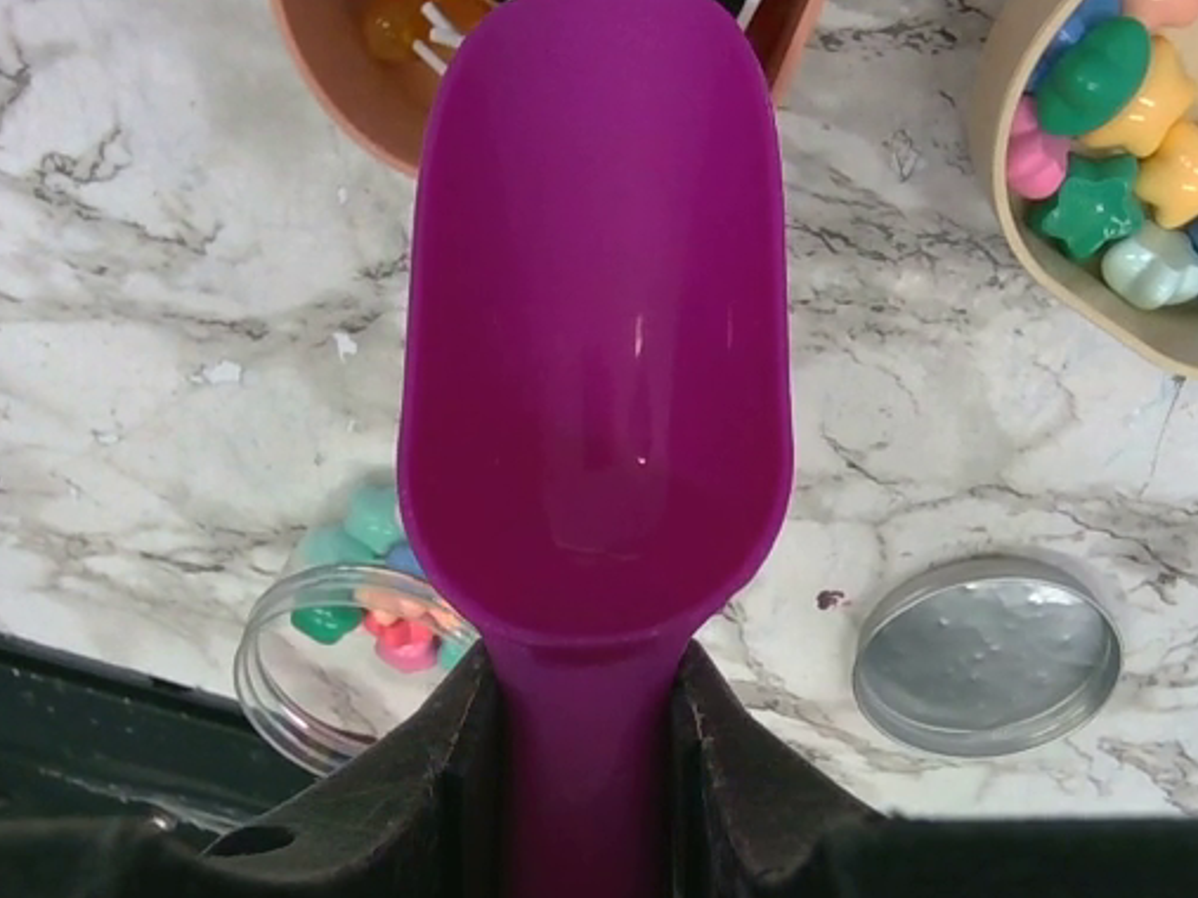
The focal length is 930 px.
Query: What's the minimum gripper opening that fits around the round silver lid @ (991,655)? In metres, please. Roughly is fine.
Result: 0.08 metres
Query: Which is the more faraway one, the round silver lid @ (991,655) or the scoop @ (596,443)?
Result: the round silver lid
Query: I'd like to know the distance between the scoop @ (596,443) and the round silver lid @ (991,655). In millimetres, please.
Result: 217 millimetres
